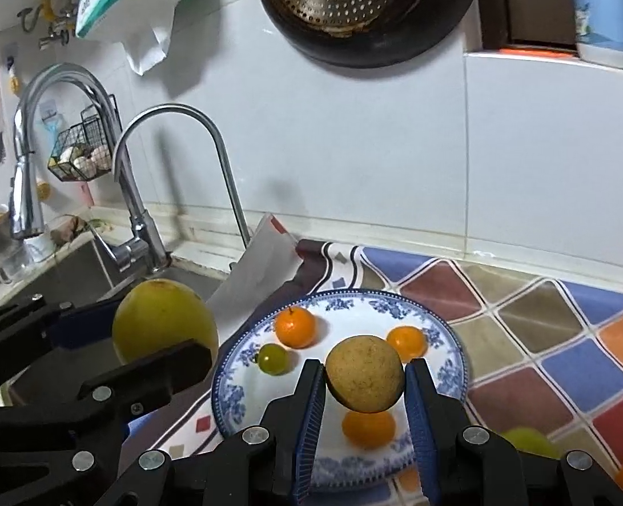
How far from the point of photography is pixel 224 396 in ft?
0.92

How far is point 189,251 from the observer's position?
59.5 cm

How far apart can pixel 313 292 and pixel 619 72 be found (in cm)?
39.1

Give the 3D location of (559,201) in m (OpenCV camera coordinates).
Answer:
(0.224, -0.051, 0.262)

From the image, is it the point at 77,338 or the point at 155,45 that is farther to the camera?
the point at 155,45

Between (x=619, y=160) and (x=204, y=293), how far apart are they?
52.3 centimetres

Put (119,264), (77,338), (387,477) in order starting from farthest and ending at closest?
1. (119,264)
2. (387,477)
3. (77,338)

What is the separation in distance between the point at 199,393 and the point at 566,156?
0.40 m

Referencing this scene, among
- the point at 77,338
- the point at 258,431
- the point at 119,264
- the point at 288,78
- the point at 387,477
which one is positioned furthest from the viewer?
the point at 119,264

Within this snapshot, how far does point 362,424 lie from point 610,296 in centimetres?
25.6

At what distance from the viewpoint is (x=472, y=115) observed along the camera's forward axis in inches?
10.85

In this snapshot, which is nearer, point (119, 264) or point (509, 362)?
point (509, 362)

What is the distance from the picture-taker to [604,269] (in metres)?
0.25

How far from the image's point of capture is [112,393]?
9.3cm

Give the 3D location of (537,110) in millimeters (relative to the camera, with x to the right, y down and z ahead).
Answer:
(186, -127, 238)

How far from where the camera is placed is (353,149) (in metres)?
0.37

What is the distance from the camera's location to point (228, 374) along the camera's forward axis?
30.5 centimetres

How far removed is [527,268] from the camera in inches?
11.67

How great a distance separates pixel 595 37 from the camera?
17.8 centimetres

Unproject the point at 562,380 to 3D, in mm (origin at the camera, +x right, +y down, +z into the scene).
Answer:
(207, 107, 226)

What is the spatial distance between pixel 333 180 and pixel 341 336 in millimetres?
180

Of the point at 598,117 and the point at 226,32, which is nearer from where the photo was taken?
the point at 598,117

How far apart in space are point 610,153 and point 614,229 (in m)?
0.07
